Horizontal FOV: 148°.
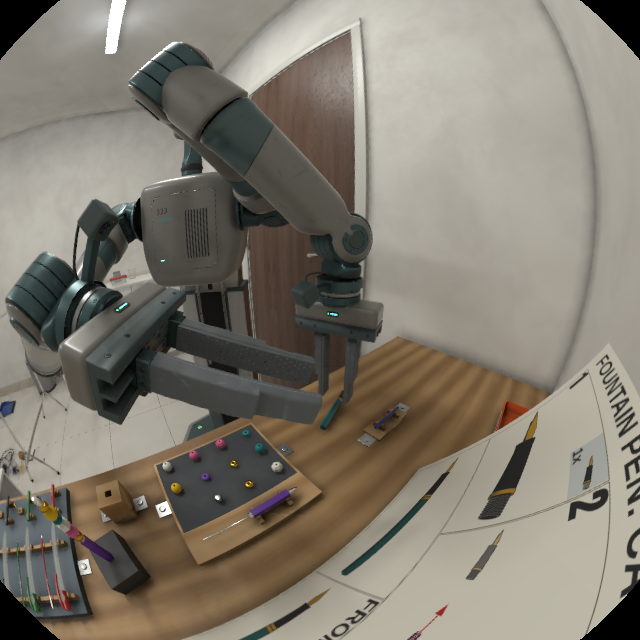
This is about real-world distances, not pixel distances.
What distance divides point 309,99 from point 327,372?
42.00 inches

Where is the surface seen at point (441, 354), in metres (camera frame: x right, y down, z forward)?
(0.344, 0.098, 0.642)

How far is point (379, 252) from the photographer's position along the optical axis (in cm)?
75.2

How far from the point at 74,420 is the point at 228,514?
202.6cm

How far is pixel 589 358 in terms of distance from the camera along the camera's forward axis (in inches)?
9.77

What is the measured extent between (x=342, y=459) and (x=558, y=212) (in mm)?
679

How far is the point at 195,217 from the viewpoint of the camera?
1.736 ft

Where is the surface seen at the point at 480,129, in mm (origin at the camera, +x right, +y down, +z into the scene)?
(404, -479, 400)

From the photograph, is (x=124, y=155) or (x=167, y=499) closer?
(x=167, y=499)

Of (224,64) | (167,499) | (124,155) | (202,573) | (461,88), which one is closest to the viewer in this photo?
(202,573)

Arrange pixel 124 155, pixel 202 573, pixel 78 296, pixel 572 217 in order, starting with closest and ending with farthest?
pixel 78 296 → pixel 202 573 → pixel 572 217 → pixel 124 155

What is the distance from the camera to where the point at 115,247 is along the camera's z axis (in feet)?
1.574

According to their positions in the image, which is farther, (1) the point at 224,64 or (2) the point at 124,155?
(2) the point at 124,155

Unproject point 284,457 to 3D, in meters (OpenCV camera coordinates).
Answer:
(-0.053, 0.206, 0.331)

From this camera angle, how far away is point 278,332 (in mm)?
1344

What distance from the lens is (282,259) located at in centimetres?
115.2

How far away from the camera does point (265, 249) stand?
1244mm

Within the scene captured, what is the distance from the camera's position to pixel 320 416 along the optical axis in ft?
1.422

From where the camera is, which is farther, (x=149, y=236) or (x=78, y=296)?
(x=149, y=236)

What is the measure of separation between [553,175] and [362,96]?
0.628 metres

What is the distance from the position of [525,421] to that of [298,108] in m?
1.243

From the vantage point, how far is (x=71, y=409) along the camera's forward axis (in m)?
1.198

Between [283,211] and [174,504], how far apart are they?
0.410 metres
